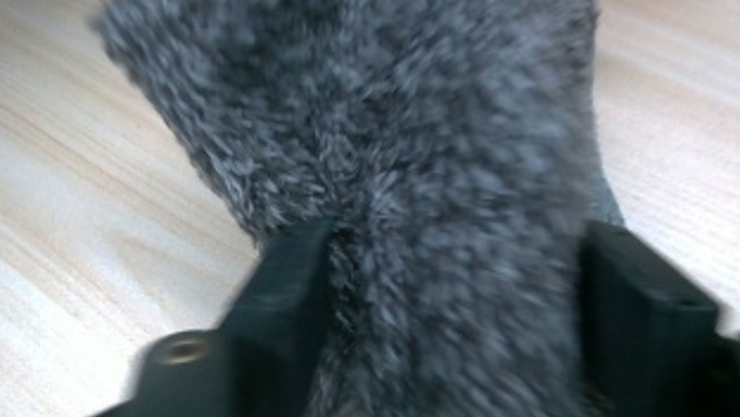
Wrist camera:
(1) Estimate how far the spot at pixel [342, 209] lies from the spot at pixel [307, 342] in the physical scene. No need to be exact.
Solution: 3 cm
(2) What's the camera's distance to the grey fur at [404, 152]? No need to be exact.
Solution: 9 cm
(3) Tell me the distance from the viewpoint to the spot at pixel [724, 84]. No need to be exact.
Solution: 14 cm
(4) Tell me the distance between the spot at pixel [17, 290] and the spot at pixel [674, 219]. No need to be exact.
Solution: 18 cm
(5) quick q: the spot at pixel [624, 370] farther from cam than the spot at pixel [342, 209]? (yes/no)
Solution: no
